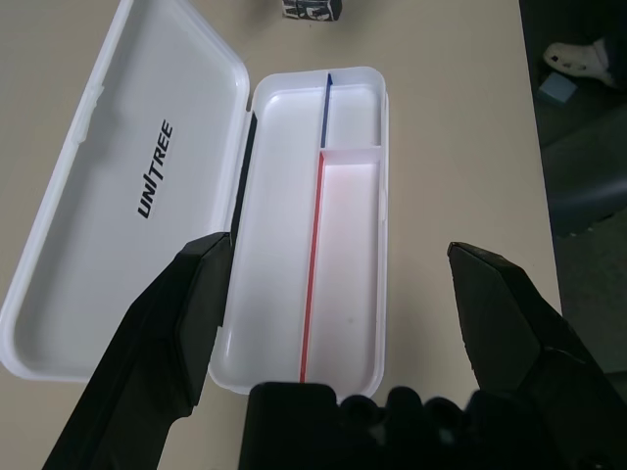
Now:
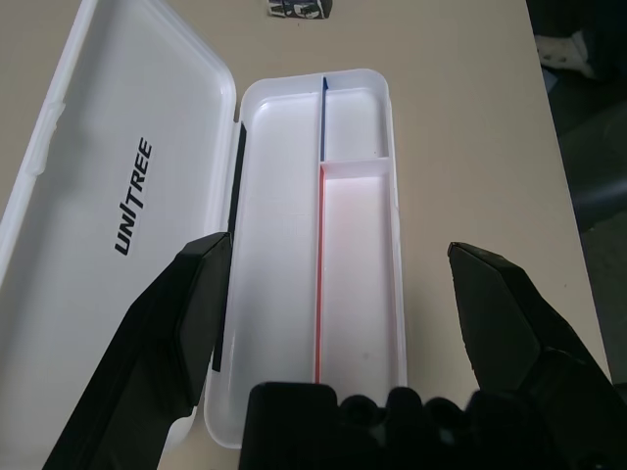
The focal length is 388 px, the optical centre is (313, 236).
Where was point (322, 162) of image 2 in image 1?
[322, 148]
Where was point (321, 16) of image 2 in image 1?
[331, 18]
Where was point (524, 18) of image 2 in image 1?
[516, 25]
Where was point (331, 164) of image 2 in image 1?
[330, 150]
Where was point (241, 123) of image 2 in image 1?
[252, 113]
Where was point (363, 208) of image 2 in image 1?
[357, 191]
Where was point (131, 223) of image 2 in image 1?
[152, 192]
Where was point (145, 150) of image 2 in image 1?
[167, 130]
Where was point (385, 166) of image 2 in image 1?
[378, 154]
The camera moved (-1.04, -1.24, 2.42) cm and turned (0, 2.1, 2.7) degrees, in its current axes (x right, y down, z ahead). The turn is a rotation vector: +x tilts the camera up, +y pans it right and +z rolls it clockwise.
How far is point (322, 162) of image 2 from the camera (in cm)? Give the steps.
In image 1: (322, 148)
Lens distortion: small
Corrected for the turn = (322, 148) rotated by (0, -2.1, -2.7) degrees = (304, 148)
Parallax in x = 304 - 322 = -18 px
Pixels from centre = 304 - 313 = -9 px
Depth = (focal length * move right - pixels from centre * move ahead) / parallax = (388 * (-1.04) - (-9) * 2.42) / (-18) = (-403.52 - (-21.78)) / (-18) = -381.74 / (-18) = 21.2 cm
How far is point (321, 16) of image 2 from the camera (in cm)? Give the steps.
In image 1: (331, 18)
Lens distortion: small
Corrected for the turn = (331, 18) rotated by (0, -2.1, -2.7) degrees = (306, 18)
Parallax in x = 306 - 321 = -15 px
Pixels from centre = 306 - 313 = -7 px
Depth = (focal length * move right - pixels from centre * move ahead) / parallax = (388 * (-1.04) - (-7) * 2.42) / (-15) = (-403.52 - (-16.94)) / (-15) = -386.58 / (-15) = 25.8 cm
